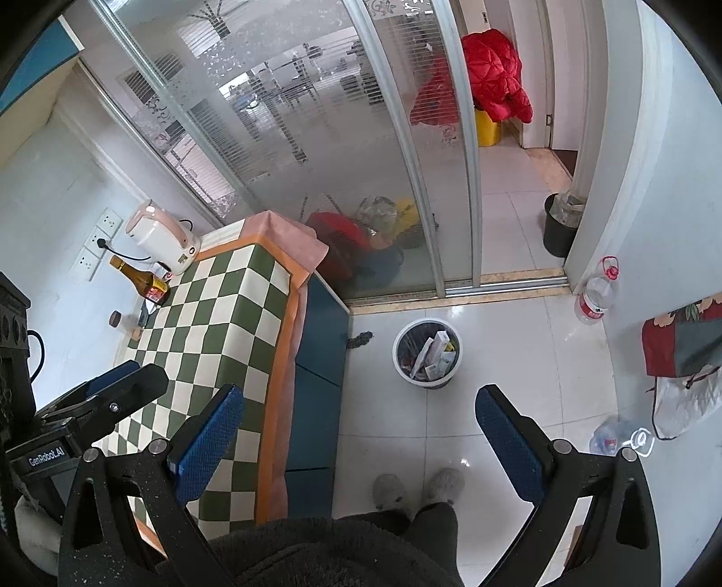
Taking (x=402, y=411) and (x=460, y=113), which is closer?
(x=460, y=113)

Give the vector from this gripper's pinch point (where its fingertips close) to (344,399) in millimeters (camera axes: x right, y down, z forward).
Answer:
(-67, 381, 1086)

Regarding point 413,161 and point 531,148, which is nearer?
point 413,161

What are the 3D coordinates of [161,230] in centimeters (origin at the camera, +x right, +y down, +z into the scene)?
(-57.9, -22.7, 64.3)

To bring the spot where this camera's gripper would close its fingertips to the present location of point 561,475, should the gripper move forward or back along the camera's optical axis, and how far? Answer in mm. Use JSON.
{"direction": "back", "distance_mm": 76}

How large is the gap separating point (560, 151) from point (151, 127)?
2506 millimetres

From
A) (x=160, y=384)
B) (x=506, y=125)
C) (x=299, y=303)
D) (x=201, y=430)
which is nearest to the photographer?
(x=201, y=430)

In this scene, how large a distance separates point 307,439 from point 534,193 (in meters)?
1.805

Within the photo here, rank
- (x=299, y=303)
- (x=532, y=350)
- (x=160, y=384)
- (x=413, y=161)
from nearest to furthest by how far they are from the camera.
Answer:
(x=160, y=384), (x=413, y=161), (x=299, y=303), (x=532, y=350)

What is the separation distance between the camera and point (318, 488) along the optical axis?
0.846m

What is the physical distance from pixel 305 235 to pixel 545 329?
107.1cm

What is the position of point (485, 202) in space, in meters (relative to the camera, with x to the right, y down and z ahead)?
(0.764, -0.632, 1.482)

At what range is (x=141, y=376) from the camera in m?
0.110

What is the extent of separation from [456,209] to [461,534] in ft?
4.030

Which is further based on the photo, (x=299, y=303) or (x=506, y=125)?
(x=506, y=125)

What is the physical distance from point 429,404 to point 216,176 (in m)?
1.176

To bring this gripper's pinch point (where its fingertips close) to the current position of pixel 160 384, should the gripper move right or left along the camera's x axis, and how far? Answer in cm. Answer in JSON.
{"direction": "left", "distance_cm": 10.9}

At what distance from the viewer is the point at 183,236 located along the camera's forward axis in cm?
71.2

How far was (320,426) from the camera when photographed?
0.928 m

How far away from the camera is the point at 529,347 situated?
103.9 centimetres

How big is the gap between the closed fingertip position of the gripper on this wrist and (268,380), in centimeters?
58.9

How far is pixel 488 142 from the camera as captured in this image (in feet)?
5.583

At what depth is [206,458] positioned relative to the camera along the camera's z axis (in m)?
0.075

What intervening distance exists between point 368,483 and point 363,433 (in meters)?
0.226

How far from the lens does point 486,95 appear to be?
1134 millimetres

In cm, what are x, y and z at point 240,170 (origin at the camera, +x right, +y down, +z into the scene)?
(-37.4, -43.1, 74.1)

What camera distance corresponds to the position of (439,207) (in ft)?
2.814
